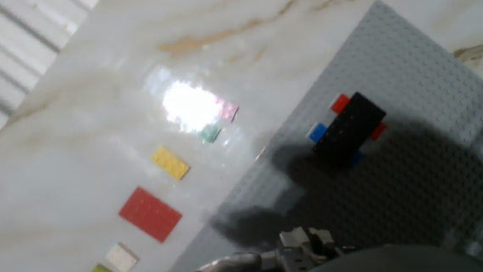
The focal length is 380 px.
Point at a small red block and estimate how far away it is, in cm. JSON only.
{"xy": [152, 216], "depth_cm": 34.4}
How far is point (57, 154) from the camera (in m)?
0.339
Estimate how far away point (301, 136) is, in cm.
34.2
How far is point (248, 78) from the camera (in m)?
0.338
